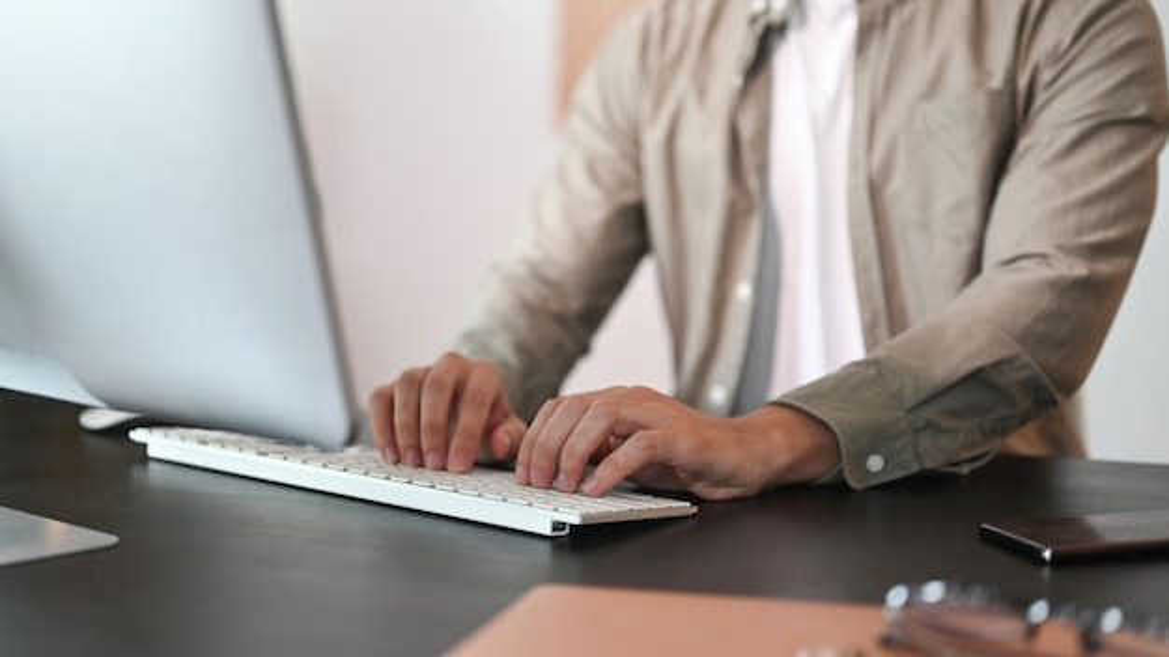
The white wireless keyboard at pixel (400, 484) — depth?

145 centimeters

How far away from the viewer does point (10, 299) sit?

153 centimeters

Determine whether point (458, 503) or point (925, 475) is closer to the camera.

point (458, 503)

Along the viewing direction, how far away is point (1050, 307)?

180 centimeters

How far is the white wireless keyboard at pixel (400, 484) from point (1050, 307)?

60 centimeters

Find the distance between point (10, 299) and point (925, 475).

63 centimeters

